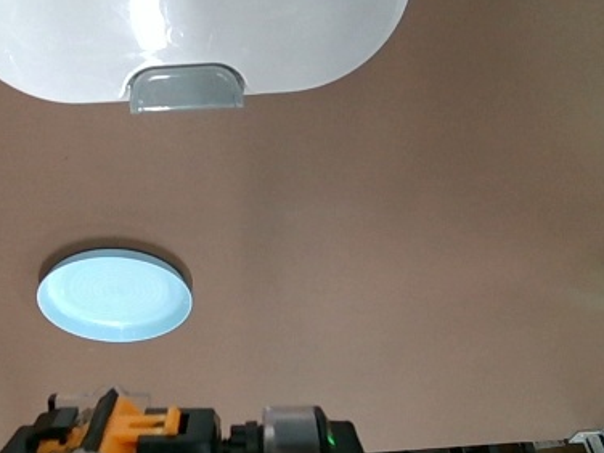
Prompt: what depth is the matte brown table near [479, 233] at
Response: Its depth is about 74.4 centimetres.

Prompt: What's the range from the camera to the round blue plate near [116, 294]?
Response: 74.1 centimetres, roughly.

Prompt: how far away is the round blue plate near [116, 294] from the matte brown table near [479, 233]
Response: It's about 43.5 centimetres.

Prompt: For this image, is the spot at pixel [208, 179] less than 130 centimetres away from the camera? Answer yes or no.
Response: Yes.

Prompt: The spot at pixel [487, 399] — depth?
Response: Roughly 111.5 centimetres from the viewpoint.

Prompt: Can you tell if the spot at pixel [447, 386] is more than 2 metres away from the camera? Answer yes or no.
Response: No.

